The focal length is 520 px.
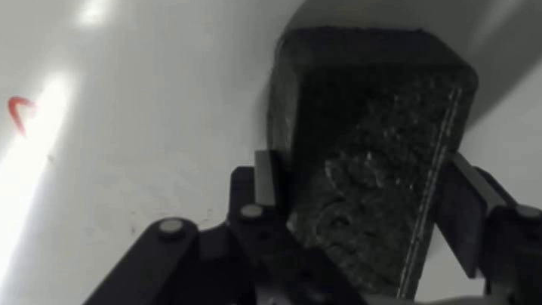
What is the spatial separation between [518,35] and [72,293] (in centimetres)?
19.0

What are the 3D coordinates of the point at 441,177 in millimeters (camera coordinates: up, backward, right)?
(-7, -148, 48)

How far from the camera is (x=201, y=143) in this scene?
174 millimetres

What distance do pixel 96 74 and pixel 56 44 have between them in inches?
0.56

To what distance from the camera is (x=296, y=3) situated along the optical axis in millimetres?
151

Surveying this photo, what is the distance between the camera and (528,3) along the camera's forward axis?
0.158 m

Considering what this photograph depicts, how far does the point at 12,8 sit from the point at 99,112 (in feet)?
0.130

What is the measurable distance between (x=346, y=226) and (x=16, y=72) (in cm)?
10.7

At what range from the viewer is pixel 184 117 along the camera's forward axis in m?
0.168

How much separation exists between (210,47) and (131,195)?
6.4cm

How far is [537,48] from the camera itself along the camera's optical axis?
168mm

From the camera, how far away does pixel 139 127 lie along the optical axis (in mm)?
167

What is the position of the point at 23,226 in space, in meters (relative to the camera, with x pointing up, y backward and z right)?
(-0.026, -0.184, -0.089)

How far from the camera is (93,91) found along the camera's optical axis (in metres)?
0.157

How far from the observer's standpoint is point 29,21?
0.141m

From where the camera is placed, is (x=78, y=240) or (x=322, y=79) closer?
(x=322, y=79)

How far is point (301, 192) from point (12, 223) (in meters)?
0.108

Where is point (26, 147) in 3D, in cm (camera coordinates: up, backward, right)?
(0.2, -16.4, -7.9)

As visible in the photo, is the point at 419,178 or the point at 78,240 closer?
the point at 419,178

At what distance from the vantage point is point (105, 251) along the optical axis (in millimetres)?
198

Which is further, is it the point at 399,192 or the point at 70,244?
the point at 70,244
